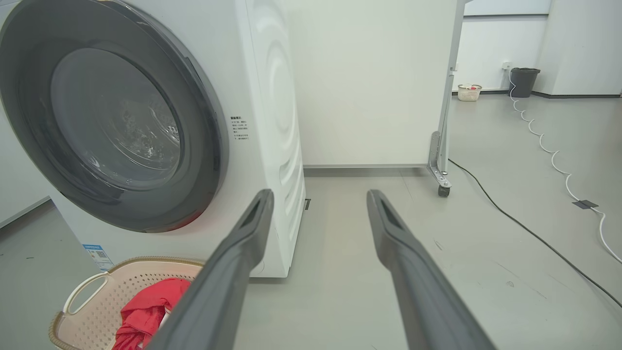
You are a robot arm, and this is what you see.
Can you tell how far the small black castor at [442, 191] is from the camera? From the viewpoint of this photo, the small black castor at [442, 191] is 96.6 centimeters away.
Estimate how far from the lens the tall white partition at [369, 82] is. In camera coordinates, the tall white partition at [369, 82] has a depth of 97.6 centimeters.
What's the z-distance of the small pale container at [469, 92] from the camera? The small pale container at [469, 92] lies at roughly 259.8 centimeters from the camera.
